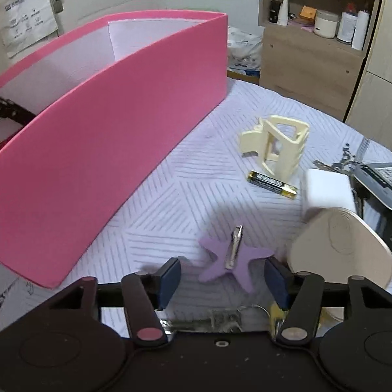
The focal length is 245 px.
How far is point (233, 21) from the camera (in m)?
1.204
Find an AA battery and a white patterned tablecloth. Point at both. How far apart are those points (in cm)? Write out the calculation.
AA battery: pixel (271, 183), depth ≈ 20.2 cm
White patterned tablecloth: pixel (173, 204), depth ≈ 20.1 cm
Difference across the image ≈ 8.4 cm
Depth difference = 20.2 - 20.1 = 0.1 cm
Total distance = √(difference across the image² + depth difference²) = √(8.4² + 0.1²) = 8.4 cm
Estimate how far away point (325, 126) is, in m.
0.256
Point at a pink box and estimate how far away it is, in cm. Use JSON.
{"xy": [109, 137], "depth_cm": 14.9}
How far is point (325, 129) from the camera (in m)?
0.254
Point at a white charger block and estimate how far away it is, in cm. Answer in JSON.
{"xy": [327, 190], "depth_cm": 18.4}
